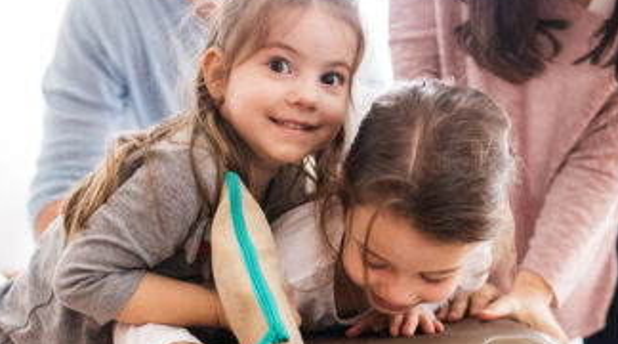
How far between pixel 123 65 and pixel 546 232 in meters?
0.84

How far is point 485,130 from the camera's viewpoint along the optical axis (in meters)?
0.99

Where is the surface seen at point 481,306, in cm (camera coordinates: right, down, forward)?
(19, 15, 111)

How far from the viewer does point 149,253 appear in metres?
0.98

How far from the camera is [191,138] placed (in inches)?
40.7

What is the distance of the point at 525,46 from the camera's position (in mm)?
1364

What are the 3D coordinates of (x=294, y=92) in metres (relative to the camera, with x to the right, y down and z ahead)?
(-0.01, -0.08, 1.02)

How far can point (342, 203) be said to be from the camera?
102 cm

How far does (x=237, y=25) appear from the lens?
3.48 feet

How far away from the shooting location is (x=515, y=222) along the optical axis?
1.46m

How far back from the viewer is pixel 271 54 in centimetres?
104

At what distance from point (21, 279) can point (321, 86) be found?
1.29ft

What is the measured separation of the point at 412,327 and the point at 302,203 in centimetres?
19

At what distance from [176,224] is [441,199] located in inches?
10.0

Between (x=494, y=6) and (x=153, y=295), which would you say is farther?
(x=494, y=6)

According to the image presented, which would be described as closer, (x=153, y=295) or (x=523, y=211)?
(x=153, y=295)

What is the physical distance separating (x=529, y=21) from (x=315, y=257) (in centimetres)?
53

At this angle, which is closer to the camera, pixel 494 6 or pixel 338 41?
pixel 338 41

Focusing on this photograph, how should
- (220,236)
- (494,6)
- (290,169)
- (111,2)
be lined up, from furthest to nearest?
(111,2)
(494,6)
(290,169)
(220,236)

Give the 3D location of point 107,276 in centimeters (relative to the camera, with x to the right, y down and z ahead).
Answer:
(-19, 10, 96)

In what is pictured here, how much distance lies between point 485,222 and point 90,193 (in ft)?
1.28

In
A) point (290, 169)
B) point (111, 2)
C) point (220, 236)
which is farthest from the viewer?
point (111, 2)

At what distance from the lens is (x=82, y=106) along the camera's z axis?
1.79 metres
